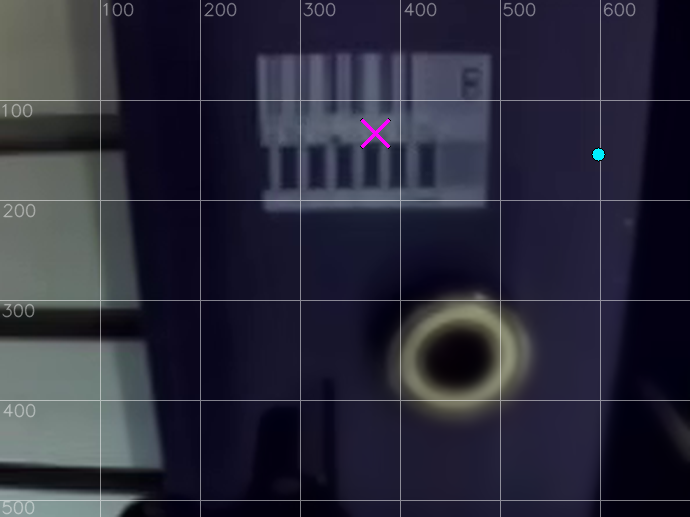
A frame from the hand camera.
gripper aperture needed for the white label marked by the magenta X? Around 3.6 centimeters.
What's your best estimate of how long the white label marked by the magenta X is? Around 5.0 centimeters.
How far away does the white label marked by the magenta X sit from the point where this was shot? Around 19.2 centimeters.
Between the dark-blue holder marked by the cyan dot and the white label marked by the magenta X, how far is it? Around 5.1 centimeters.
